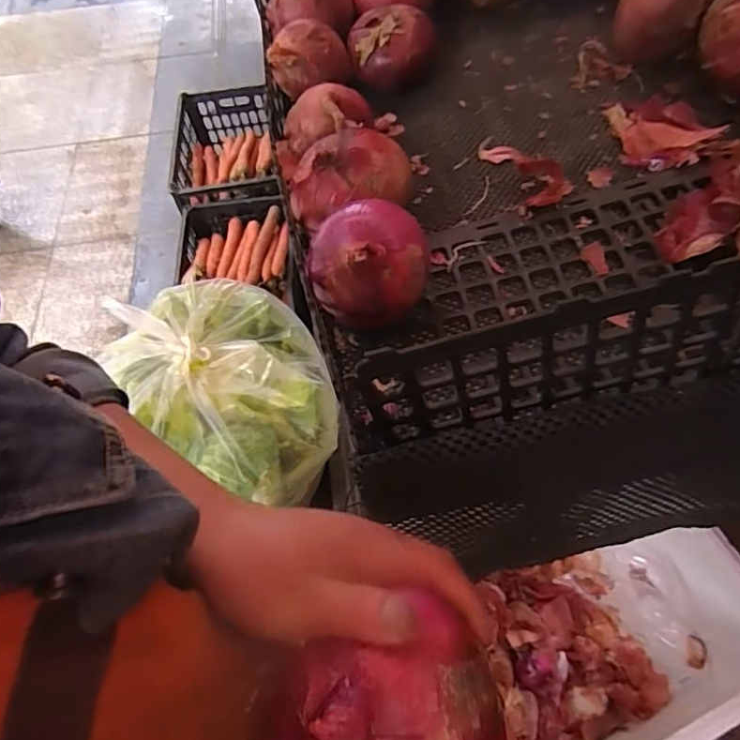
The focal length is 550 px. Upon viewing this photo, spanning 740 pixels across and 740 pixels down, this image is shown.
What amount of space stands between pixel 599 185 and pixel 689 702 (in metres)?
0.918

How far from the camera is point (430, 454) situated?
30.9cm

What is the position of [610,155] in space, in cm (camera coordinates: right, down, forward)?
(22.1, -19.9, 48.4)

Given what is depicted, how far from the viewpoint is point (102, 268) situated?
6.542ft

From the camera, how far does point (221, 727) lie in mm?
262

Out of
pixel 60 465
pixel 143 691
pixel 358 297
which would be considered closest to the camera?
pixel 60 465

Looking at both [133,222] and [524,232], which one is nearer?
[524,232]

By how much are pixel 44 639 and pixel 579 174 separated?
0.492 meters

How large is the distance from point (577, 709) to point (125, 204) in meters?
2.154

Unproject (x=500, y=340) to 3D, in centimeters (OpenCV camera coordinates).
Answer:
(6.9, -1.7, 28.7)

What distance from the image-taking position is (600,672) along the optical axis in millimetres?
955

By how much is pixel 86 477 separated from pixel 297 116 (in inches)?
16.30

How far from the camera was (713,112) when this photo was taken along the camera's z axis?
48.8 centimetres

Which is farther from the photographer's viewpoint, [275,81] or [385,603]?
[275,81]

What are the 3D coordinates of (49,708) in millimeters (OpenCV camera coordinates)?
(-106, 111, 196)

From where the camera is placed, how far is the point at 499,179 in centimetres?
49.8

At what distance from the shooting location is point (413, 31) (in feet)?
1.807

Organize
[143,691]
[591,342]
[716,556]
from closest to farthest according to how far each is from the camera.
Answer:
[143,691], [591,342], [716,556]

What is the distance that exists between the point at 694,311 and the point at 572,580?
86.9 centimetres

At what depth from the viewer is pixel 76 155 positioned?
7.663 ft

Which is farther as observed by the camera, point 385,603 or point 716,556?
point 716,556

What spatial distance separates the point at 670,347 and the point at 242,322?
825 mm

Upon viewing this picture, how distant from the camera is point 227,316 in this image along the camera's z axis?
1026 mm
